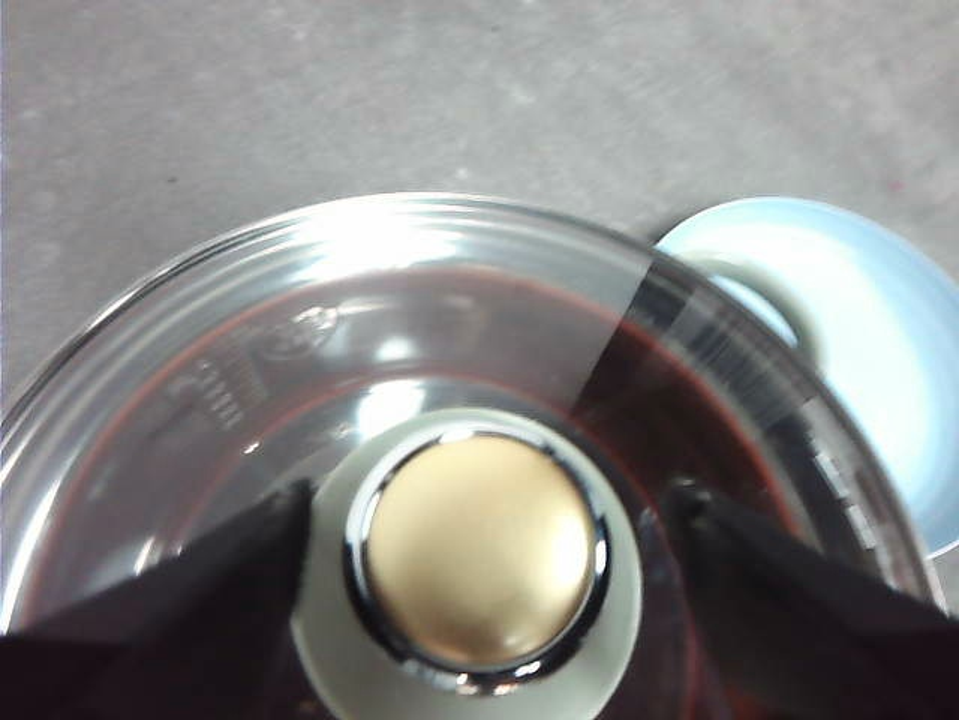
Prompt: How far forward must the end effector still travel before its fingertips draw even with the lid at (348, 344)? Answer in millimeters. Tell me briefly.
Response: 94 mm ahead.

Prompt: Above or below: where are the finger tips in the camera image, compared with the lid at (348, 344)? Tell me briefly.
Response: In the camera image, the finger tips are below the lid at (348, 344).

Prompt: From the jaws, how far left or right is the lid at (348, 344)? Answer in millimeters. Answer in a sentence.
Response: That's 46 mm left.

